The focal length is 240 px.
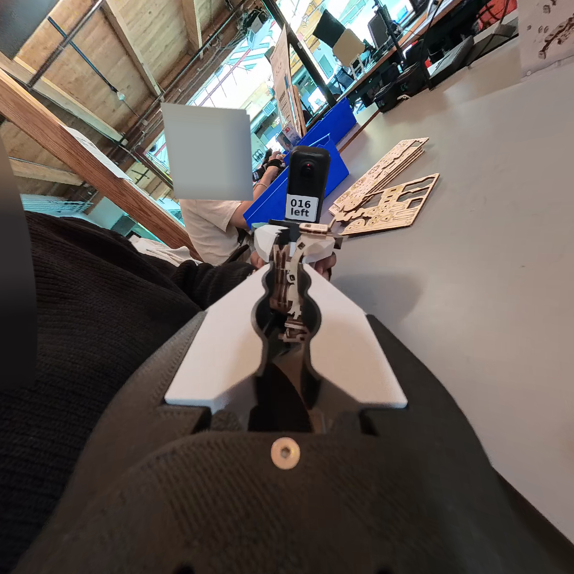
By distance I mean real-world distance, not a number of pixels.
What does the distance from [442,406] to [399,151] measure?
486 millimetres

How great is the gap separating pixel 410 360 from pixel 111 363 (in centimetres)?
22.2

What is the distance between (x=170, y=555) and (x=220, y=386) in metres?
0.033

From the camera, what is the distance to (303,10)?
472.0 centimetres

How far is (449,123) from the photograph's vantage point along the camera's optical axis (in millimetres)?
392

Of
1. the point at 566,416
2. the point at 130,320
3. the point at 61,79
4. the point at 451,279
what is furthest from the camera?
the point at 61,79

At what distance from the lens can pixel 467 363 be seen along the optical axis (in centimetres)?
15.2

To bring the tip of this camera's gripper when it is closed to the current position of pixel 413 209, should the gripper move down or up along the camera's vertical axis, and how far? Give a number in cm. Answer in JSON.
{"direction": "up", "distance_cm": 8.1}

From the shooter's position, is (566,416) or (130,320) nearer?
(566,416)

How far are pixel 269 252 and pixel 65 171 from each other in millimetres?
6046

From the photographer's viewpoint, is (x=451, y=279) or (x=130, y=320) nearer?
(x=451, y=279)

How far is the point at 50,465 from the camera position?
5.61 inches

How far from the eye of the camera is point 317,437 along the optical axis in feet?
0.173

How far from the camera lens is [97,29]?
122.90 inches

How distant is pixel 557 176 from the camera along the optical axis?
0.632 ft

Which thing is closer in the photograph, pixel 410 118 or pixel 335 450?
pixel 335 450

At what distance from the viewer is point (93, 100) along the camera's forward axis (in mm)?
3846

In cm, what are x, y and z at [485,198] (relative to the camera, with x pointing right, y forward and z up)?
(19.1, 23.1, 8.5)

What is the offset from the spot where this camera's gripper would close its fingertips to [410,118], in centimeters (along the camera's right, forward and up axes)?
(28.1, 39.7, 36.9)

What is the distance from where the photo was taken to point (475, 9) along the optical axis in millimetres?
1564

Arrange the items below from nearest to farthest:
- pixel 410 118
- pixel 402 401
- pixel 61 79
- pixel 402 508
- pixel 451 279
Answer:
pixel 402 508, pixel 402 401, pixel 451 279, pixel 410 118, pixel 61 79

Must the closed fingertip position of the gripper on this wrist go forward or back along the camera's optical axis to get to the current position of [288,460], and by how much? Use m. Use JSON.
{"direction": "back", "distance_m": 0.100}

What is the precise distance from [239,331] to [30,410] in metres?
0.170

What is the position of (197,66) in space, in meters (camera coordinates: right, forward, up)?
(-1.831, 4.941, 4.530)

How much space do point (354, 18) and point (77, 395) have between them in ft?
20.511

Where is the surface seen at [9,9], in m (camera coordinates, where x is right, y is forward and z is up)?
(-1.748, 1.515, 1.746)

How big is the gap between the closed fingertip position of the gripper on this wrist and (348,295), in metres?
0.151
